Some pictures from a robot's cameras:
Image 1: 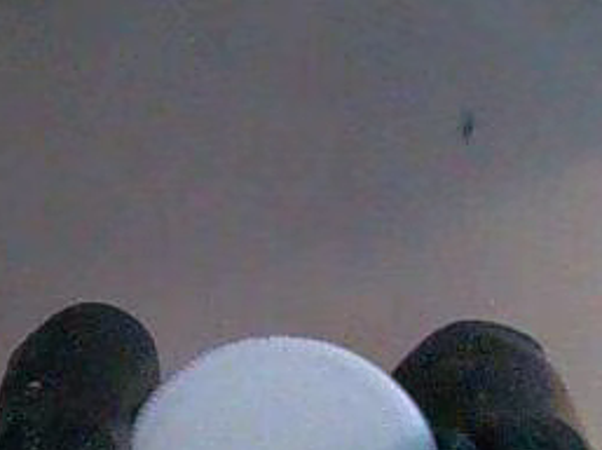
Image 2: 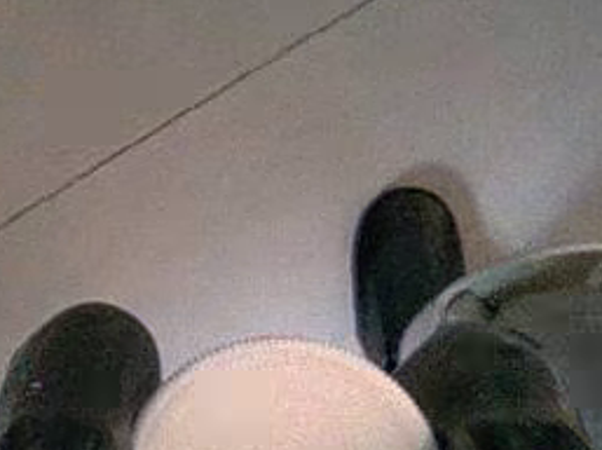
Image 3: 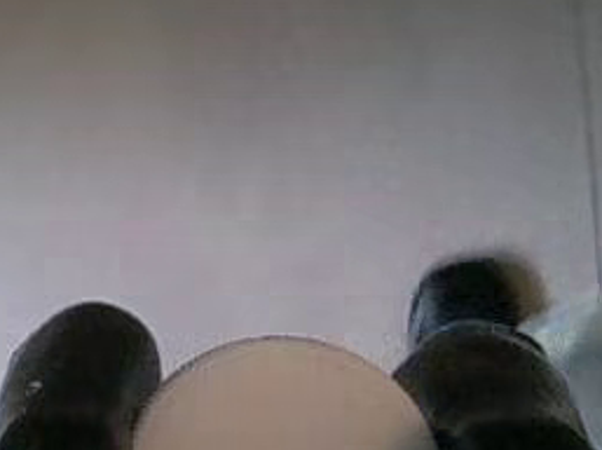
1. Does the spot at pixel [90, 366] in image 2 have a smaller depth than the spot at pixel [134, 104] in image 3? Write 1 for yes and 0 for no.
1
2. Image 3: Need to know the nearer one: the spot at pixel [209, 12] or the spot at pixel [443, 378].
The spot at pixel [443, 378].
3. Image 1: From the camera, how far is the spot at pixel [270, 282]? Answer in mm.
About 669 millimetres.
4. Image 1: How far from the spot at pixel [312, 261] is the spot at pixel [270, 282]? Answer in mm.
About 32 millimetres.
